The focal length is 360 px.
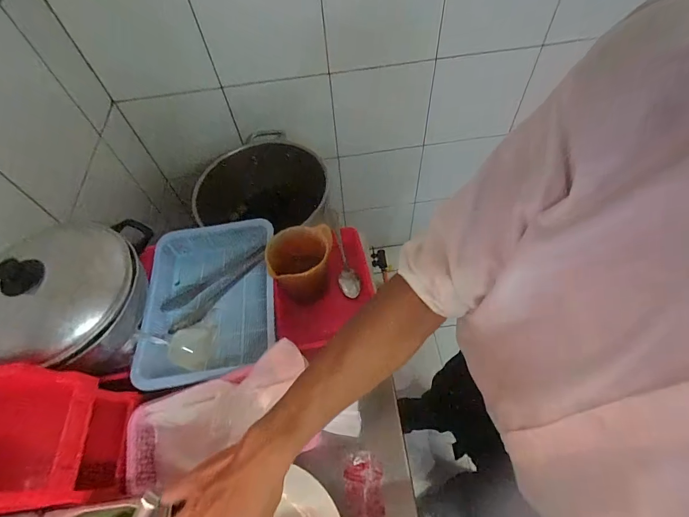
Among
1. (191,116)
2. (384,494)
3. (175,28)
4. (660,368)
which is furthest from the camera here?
(191,116)

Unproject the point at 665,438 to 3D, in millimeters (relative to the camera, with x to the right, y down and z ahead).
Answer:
(186, 104, 207)

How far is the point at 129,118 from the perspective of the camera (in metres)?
1.030

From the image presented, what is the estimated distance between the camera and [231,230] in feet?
2.346

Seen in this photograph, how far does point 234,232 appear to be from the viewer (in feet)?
2.351

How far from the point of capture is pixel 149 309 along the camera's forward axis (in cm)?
63.6

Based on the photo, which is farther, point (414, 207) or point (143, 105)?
point (414, 207)

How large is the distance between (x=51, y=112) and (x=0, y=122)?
11.7 cm

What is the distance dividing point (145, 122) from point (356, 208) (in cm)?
79.5

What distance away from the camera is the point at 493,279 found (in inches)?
11.80

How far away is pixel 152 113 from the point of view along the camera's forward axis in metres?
1.037

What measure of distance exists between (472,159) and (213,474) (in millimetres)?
1336

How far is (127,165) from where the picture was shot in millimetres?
1088

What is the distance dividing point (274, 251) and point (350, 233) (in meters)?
0.165

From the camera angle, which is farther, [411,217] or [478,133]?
[411,217]

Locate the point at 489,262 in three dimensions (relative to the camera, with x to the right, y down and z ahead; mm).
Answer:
(119, 3, 294)

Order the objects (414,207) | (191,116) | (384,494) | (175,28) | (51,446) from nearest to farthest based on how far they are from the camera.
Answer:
1. (51,446)
2. (384,494)
3. (175,28)
4. (191,116)
5. (414,207)

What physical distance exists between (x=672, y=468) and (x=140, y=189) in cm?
129.4

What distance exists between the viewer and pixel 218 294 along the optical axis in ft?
2.187

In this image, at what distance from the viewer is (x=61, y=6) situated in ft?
2.734

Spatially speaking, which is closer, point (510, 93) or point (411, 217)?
point (510, 93)

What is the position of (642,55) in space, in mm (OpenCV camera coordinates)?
(155, -105, 186)

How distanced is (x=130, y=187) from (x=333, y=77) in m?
0.712
